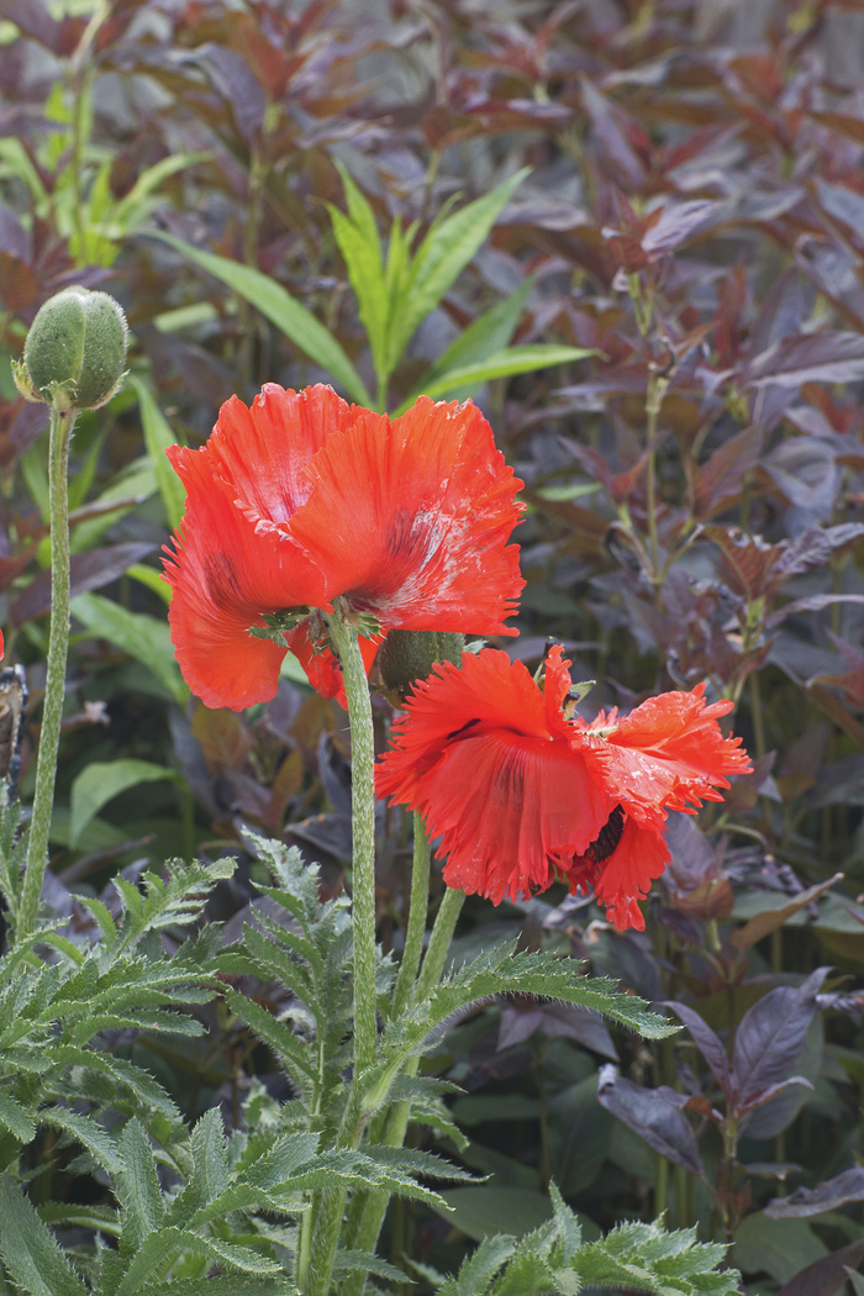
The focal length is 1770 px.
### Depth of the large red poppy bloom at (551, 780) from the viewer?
487 millimeters.

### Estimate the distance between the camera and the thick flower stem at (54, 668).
525 millimeters.

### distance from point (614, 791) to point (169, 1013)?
161 millimeters.

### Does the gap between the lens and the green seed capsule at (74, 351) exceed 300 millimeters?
Yes.

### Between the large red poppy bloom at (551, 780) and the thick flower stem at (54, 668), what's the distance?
153 millimeters.

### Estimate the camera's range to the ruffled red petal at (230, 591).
491 millimeters.

